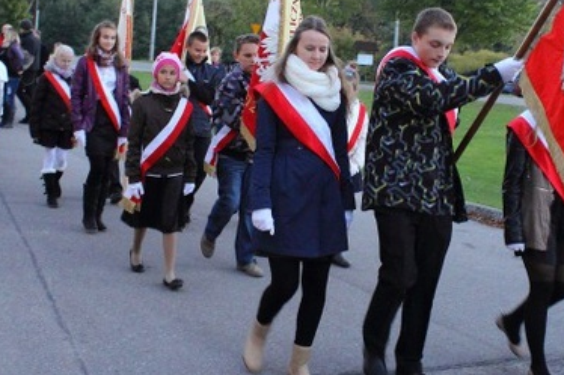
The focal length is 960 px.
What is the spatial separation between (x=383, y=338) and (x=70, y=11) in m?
78.0

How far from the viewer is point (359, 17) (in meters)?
61.6

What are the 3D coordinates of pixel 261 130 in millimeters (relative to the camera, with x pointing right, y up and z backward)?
(-106, 300, -5022)

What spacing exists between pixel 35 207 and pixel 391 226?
643 cm

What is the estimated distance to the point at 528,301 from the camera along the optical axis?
212 inches

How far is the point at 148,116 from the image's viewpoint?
7.44 m

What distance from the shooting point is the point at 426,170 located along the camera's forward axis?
4.89m

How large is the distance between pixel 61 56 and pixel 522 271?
546 centimetres

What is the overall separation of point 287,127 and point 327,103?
0.83ft

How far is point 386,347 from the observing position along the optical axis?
5.71 m

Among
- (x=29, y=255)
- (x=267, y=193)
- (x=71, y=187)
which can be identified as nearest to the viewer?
(x=267, y=193)

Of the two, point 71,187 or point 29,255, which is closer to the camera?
point 29,255

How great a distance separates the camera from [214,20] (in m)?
64.5

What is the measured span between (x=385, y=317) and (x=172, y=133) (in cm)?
292

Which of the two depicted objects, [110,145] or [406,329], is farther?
[110,145]

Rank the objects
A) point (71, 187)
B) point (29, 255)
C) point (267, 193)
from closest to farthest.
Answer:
1. point (267, 193)
2. point (29, 255)
3. point (71, 187)

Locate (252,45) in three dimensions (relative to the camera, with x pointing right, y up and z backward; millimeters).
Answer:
(-253, 1219, -8227)

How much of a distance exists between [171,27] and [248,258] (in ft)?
238

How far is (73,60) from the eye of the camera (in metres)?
10.8

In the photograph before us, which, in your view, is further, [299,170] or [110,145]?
[110,145]

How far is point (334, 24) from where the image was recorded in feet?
178

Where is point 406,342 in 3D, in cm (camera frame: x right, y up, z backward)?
(67, -83, -517)

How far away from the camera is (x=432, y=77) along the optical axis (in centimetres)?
486
